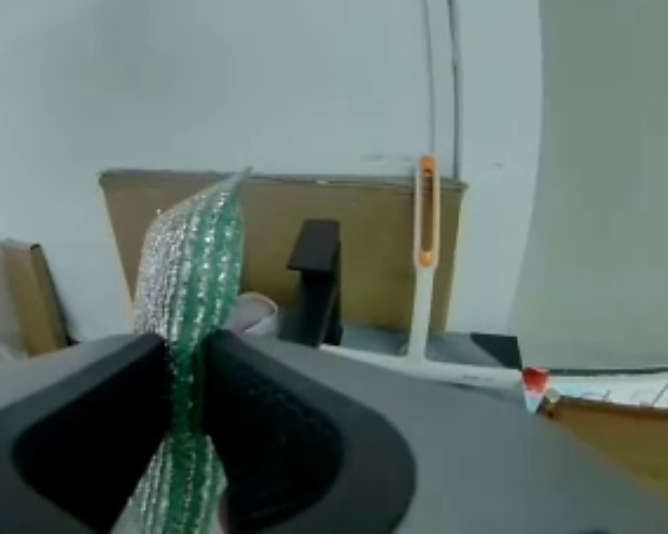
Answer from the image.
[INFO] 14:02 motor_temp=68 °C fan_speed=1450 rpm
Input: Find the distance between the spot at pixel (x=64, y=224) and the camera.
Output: The estimated depth of the spot at pixel (x=64, y=224) from the camera is 66.9 cm.
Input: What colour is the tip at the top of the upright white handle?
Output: Orange
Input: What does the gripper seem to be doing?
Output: It seems to be holding up a striped piece of material, perhaps to move it somewhere.
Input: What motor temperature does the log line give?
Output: 68 °C
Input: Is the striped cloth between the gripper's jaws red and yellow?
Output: No, it is green and silvery white.
